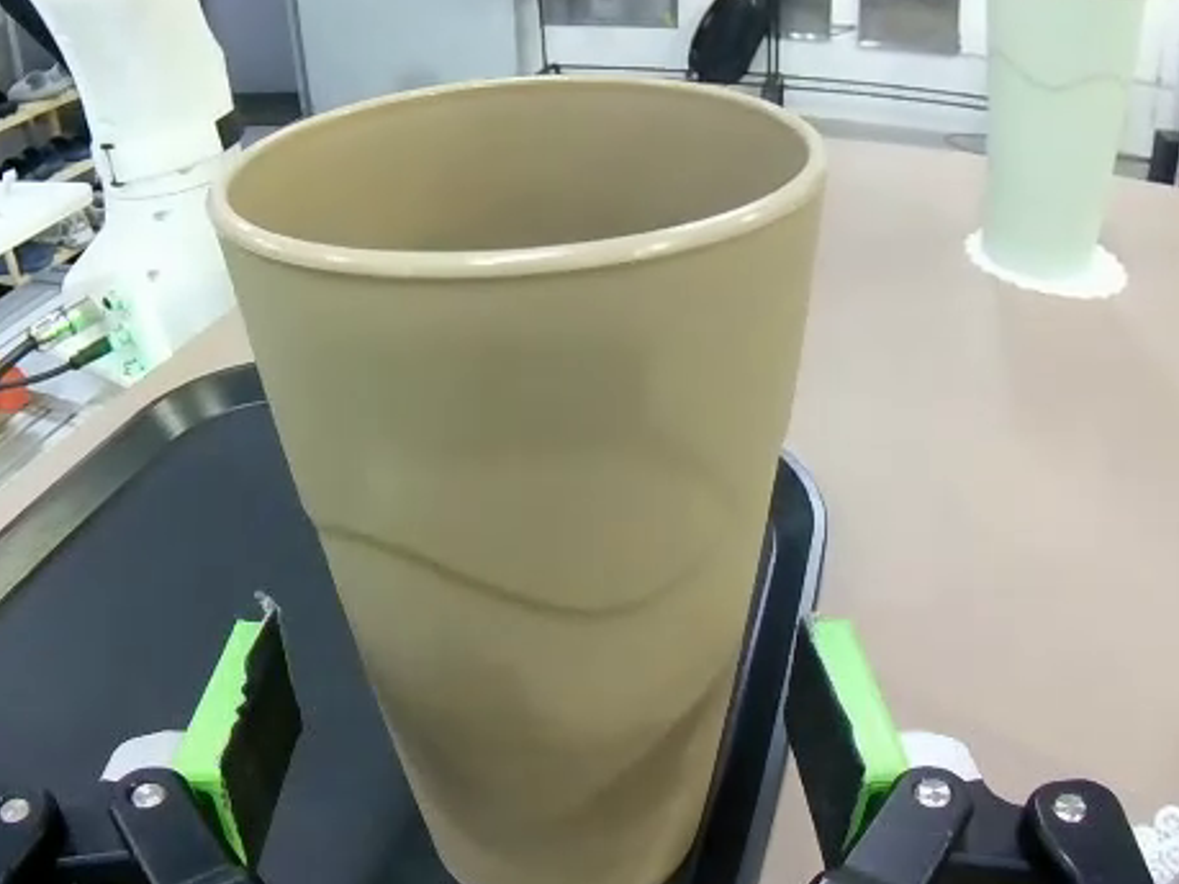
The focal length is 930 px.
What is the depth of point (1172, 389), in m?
0.339
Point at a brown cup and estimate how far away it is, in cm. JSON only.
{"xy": [525, 291], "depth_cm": 8.9}
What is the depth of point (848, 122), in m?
3.662
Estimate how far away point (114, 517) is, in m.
0.314
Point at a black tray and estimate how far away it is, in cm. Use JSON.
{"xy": [26, 666], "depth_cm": 25.2}
